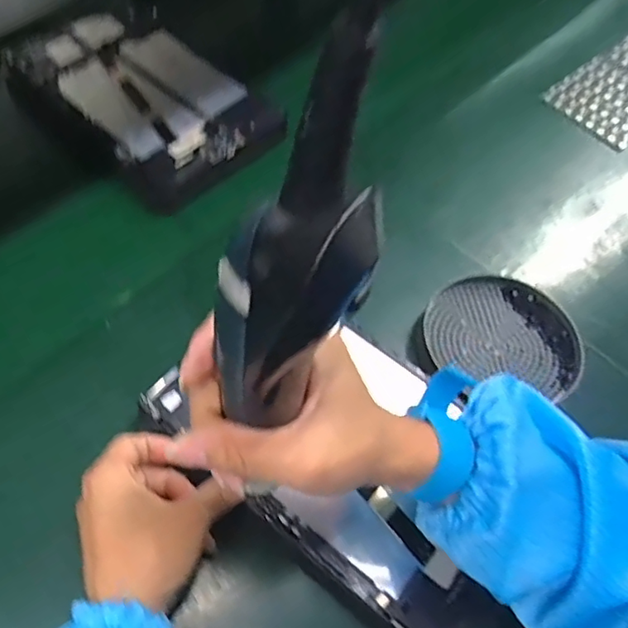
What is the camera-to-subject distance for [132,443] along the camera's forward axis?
0.319 meters

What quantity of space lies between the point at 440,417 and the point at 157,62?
437 mm

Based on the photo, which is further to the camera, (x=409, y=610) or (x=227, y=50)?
(x=227, y=50)

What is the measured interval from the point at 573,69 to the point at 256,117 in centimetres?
32.3

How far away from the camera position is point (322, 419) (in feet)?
0.745

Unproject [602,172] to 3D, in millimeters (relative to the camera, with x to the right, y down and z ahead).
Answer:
(244, -114, 572)

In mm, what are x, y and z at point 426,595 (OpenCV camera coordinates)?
(63, 165, 319)

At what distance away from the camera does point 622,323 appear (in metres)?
0.489

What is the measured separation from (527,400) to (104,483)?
9.18 inches

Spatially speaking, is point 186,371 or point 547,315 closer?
point 186,371

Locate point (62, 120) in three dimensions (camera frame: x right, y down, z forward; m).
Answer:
(-0.232, -0.170, 0.511)

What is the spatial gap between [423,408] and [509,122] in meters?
0.416

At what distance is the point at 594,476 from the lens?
29.1 cm

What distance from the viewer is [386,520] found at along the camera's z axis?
0.340 meters

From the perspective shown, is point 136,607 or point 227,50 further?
point 227,50

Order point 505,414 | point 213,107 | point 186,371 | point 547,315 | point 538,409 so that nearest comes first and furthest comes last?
1. point 186,371
2. point 505,414
3. point 538,409
4. point 547,315
5. point 213,107

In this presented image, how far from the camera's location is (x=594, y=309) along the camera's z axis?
1.625 feet

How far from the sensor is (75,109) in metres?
0.512

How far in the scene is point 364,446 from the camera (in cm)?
23.3

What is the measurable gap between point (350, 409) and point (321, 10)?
1.104 meters

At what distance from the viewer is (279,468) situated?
21.7 centimetres

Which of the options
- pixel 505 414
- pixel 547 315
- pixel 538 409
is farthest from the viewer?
pixel 547 315

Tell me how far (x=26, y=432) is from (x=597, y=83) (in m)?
0.624
